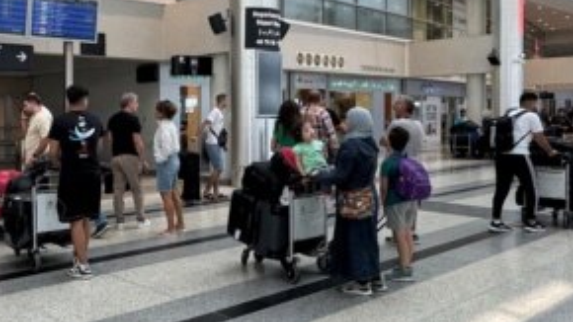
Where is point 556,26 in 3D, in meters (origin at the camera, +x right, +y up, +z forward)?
(13.44, 6.75, 31.44)

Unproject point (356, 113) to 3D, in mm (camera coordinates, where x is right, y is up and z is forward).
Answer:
(561, 389, 5083)

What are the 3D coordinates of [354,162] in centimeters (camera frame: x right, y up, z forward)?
(51, 0, 483)

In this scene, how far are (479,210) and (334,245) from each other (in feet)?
15.4

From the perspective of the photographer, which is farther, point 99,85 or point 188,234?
point 99,85

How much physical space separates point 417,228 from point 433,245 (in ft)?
3.20

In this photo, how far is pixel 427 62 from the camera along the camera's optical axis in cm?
1904

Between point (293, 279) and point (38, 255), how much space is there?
2.44m

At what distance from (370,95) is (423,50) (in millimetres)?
2218

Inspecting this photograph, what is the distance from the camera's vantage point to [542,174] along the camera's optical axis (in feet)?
26.9

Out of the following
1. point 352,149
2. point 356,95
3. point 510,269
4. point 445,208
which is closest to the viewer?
point 352,149

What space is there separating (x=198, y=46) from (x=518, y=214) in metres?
6.17

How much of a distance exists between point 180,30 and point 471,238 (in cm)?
705

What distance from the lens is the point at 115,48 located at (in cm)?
1173

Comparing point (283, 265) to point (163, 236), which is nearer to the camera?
point (283, 265)

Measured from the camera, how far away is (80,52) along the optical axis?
10920 millimetres

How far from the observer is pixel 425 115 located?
870 inches

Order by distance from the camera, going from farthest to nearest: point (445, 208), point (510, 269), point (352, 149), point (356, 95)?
point (356, 95) → point (445, 208) → point (510, 269) → point (352, 149)

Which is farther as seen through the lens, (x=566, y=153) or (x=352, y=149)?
(x=566, y=153)

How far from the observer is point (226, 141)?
1119 centimetres

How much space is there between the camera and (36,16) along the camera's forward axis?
30.6 feet

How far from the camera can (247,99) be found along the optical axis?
35.2 feet

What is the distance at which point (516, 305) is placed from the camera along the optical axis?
486 cm
